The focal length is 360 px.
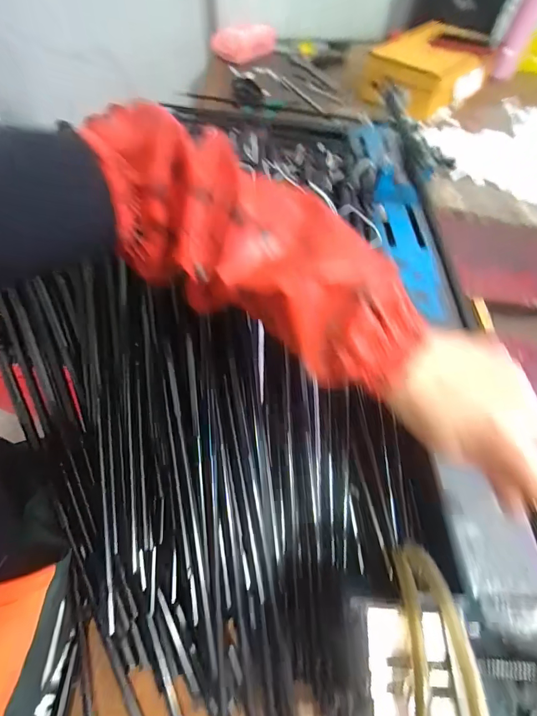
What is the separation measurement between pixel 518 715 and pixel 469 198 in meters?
0.755

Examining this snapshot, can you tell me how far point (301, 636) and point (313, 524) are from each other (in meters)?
0.080

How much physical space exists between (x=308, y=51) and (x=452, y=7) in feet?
1.428

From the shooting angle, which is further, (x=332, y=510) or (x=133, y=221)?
(x=332, y=510)

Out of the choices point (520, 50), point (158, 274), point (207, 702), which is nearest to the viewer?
point (158, 274)

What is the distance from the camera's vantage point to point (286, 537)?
0.361 metres

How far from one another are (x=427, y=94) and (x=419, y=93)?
18mm

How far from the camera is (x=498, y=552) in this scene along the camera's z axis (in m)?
0.304

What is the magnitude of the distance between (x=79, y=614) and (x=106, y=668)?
48 mm

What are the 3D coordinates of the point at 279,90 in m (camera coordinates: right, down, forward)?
(0.030, -0.771, 0.928)

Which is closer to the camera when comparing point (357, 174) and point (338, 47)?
point (357, 174)

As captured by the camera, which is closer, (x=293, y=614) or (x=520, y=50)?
(x=293, y=614)

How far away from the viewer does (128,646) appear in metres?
0.329

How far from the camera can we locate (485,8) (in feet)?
3.193

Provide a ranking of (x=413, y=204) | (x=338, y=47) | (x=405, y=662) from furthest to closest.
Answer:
1. (x=338, y=47)
2. (x=413, y=204)
3. (x=405, y=662)

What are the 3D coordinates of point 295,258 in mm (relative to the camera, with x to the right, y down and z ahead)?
(17, -67, 227)

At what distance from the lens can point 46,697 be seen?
31.8 centimetres

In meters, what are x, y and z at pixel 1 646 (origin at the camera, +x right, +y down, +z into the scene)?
(-0.137, 0.144, 0.195)

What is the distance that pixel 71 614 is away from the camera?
342 millimetres

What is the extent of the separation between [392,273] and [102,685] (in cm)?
39.9

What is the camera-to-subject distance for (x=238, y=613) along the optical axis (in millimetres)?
340

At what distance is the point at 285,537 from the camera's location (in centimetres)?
36.1

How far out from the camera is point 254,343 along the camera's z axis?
1.122 feet
